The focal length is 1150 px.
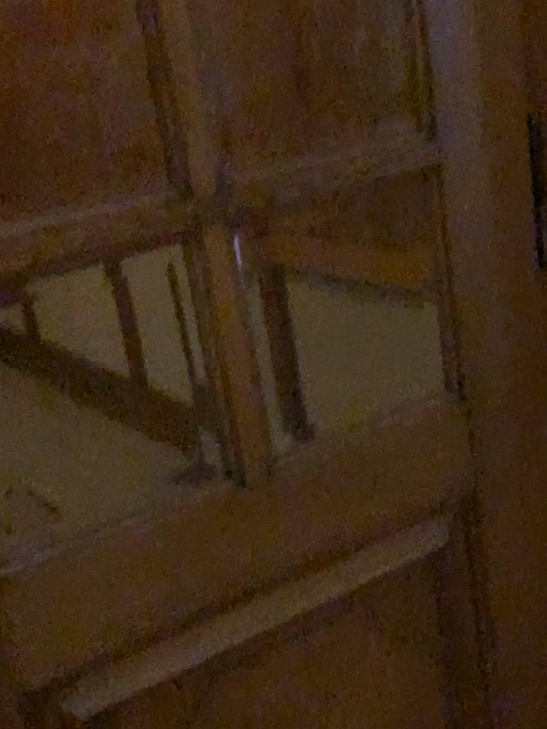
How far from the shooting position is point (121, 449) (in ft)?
16.3

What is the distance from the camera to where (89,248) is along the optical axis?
1.36m

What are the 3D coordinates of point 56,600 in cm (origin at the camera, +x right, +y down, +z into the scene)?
(-26, 28, 138)

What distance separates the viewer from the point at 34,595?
1367 mm

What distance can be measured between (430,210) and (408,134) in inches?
49.9

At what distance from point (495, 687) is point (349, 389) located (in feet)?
5.59

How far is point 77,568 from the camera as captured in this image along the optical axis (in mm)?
1405

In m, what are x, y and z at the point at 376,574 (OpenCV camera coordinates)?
(0.15, 0.30, 1.64)

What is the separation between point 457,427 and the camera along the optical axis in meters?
1.67

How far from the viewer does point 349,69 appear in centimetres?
297

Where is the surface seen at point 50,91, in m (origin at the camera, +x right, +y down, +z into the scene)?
(-0.92, -1.13, 4.86)

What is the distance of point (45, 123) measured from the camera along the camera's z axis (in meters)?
5.01

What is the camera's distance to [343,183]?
301 cm

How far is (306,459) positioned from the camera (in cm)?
156
